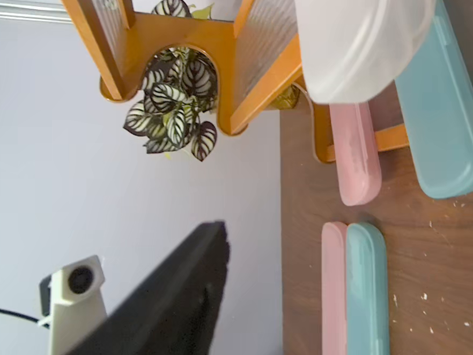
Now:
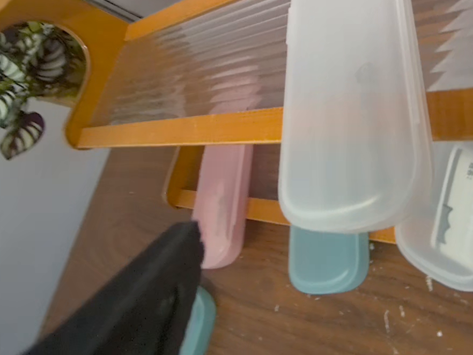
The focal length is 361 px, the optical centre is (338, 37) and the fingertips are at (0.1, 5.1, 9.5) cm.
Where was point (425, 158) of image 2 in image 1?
out of view
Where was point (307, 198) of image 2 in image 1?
[319, 67]
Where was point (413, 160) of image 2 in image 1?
out of view
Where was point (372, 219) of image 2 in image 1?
[366, 47]
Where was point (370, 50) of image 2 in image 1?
out of view
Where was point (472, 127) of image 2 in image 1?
out of view
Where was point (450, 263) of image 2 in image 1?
out of view
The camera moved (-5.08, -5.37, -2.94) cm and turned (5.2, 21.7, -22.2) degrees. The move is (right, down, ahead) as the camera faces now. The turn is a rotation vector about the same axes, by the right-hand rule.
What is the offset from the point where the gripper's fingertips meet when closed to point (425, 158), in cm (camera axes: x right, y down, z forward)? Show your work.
Same point in image 1: out of view, so can't triangulate
Depth by eye ≈ 13.3 cm
Right of the camera ≈ 3.2 cm
Down from the camera ≈ 4.1 cm
Offset = (right, down, depth) − fingertips = (3.2, 4.1, 13.3) − (0.1, 5.1, 9.5) = (3.1, -1.0, 3.8) cm
Between the fingers? no
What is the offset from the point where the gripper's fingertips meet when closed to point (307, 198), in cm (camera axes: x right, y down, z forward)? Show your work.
Same point in image 1: (319, 67)
Lens distortion: small
Corrected for the turn = (319, 67) rotated by (-5.2, -21.7, 22.2) degrees = (156, 66)
Parallax in x = 156 − 307 = -151 px
Pixels from centre = 156 − 338 = -182 px
Depth = (focal length × move right − pixels from centre × move ahead) / parallax = (361 × (-5.08) − (-182) × (-2.94)) / (-151) = (-1833.88 − 535.08) / (-151) = -2368.96 / (-151) = 15.7 cm
Right of the camera ≈ -1.4 cm
Down from the camera ≈ 6.5 cm
Offset = (right, down, depth) − fingertips = (-1.4, 6.5, 15.7) − (0.1, 5.1, 9.5) = (-1.5, 1.4, 6.2) cm
Between the fingers? no
